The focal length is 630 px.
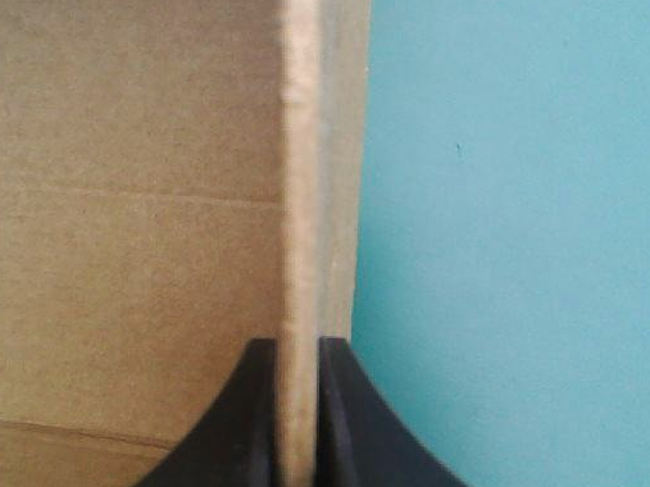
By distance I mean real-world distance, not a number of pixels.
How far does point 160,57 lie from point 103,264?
0.06 m

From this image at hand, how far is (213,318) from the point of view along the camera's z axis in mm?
192

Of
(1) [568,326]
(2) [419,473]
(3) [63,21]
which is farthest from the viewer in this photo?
(1) [568,326]

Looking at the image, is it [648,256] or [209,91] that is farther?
[648,256]

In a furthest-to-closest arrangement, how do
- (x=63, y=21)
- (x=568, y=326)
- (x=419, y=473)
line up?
1. (x=568, y=326)
2. (x=63, y=21)
3. (x=419, y=473)

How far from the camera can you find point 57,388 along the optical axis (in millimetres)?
194

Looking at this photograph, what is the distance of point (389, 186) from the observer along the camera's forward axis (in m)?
0.38

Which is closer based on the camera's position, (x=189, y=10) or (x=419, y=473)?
(x=419, y=473)

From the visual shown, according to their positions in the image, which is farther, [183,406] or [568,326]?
[568,326]

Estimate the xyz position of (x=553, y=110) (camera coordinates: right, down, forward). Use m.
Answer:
(0.133, -0.078, 0.379)

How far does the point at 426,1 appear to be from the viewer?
39.8 centimetres

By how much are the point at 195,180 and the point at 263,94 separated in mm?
32

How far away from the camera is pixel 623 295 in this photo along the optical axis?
356 mm

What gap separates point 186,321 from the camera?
0.19 meters

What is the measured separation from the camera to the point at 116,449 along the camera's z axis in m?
0.20

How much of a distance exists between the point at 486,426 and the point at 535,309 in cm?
6.9

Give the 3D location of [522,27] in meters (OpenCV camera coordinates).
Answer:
(0.119, -0.131, 0.389)

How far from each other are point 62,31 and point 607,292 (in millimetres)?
305

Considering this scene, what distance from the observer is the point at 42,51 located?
0.577ft

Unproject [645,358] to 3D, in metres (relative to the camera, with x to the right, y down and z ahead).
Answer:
(0.168, 0.060, 0.349)

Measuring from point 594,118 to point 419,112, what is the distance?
0.10m

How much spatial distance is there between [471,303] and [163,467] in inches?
12.07

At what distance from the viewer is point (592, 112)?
0.38 meters
